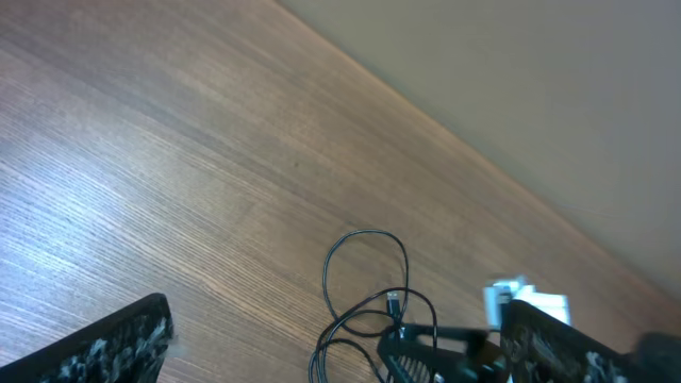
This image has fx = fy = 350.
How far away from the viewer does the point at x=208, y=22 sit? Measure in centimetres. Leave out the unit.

43.0

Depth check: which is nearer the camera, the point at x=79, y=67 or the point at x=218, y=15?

point at x=79, y=67

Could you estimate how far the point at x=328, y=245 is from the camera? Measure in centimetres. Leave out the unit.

38.9

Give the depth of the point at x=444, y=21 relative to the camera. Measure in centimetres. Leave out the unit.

43.4

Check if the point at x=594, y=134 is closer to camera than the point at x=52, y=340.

No.

